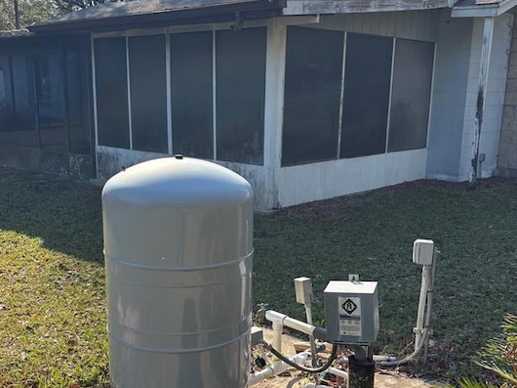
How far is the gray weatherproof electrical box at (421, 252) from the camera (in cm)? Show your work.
Edge pixels: (423, 239), (423, 267)
Physical size ≈ 17.8 cm
Size in the image = 267 - 239 = 28 px
Focal length ≈ 620 px
Depth = focal length × physical size / size in the image = 620 × 17.8 / 28 = 394.1 cm
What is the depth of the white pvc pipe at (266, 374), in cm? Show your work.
Edge pixels: (247, 383), (289, 367)
Physical size ≈ 29.1 cm
Size in the image = √((289 - 247)² + (383 - 367)²) = 45 px
Depth = focal length × physical size / size in the image = 620 × 29.1 / 45 = 400.9 cm
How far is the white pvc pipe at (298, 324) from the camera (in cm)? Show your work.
Edge pixels: (265, 314), (325, 336)
Physical size ≈ 41.8 cm
Size in the image = √((325 - 265)² + (336 - 314)²) = 64 px
Depth = focal length × physical size / size in the image = 620 × 41.8 / 64 = 404.9 cm
